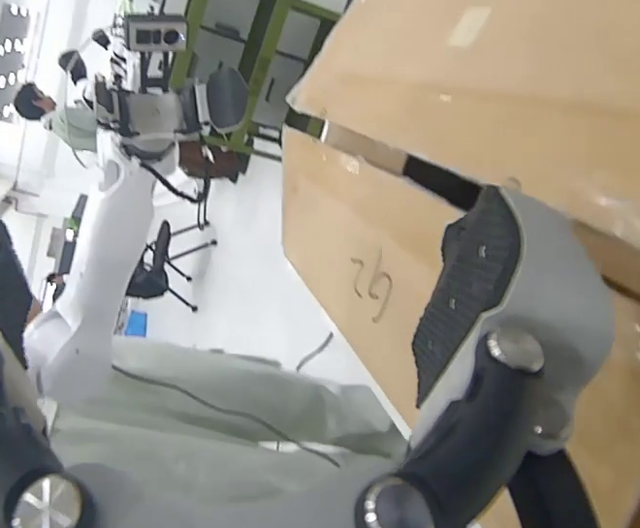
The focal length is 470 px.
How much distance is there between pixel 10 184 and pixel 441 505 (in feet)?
21.043

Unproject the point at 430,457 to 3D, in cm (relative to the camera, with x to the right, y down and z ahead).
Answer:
(1.5, 2.8, 7.4)

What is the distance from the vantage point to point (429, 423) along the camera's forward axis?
87 millimetres

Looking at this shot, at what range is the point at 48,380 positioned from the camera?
0.581m

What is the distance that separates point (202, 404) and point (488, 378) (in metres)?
0.843

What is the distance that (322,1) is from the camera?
1.979 meters

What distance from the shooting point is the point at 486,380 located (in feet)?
0.260

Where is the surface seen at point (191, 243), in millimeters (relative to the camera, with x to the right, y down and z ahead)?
(-1115, -158, 3855)

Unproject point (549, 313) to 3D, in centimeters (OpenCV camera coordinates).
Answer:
(3.8, 0.8, 8.6)

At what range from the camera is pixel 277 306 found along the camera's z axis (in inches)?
91.96

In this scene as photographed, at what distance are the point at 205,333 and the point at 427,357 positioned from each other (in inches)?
131.51

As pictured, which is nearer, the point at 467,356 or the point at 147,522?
the point at 147,522

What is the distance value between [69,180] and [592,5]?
6.071 m

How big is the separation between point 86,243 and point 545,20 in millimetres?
532

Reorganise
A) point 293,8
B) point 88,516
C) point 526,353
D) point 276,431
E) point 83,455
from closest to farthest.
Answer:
1. point 88,516
2. point 526,353
3. point 83,455
4. point 276,431
5. point 293,8

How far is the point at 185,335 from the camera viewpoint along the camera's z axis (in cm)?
369.1

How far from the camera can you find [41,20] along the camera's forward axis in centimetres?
484.4

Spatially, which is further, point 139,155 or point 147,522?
point 139,155

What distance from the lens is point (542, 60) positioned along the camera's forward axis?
18.5cm

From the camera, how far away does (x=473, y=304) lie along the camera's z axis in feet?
0.302

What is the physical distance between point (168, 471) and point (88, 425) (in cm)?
15.2

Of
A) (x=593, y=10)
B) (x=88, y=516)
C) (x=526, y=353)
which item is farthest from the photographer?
(x=593, y=10)

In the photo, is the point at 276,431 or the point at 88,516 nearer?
the point at 88,516
